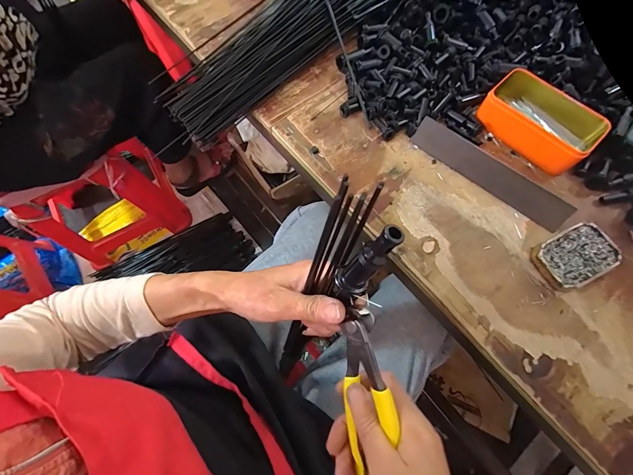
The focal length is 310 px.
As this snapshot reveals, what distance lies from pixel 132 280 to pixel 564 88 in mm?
581

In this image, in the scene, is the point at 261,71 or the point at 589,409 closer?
the point at 589,409

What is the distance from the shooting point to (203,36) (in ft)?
1.69

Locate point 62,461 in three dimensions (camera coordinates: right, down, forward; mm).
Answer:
(-142, 126, 173)

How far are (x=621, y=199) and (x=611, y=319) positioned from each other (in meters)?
0.16

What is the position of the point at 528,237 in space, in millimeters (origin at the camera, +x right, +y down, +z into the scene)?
(268, 0, 388)

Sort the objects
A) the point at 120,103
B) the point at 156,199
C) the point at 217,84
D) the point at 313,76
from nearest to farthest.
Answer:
the point at 217,84, the point at 313,76, the point at 120,103, the point at 156,199

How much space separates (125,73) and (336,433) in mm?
796

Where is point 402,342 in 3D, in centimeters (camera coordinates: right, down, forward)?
(11.8, 14.4, 42.1)

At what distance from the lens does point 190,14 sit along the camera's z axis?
535 millimetres

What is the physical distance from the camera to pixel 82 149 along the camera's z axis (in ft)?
2.24

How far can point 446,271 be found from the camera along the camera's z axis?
376 mm

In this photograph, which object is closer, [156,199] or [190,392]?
[190,392]

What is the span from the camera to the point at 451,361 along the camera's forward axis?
1.00m

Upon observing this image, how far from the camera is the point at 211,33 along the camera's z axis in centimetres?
51.6

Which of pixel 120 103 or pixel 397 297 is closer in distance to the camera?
pixel 397 297

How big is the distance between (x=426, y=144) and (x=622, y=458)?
40.0cm

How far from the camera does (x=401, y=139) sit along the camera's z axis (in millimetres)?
441

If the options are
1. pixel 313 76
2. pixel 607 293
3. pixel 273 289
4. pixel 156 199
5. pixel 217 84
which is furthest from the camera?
pixel 156 199

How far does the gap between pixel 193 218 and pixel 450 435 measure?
1126 millimetres

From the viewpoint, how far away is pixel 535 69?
0.42 metres

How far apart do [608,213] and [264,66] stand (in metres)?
0.51

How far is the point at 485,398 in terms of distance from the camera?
933 mm
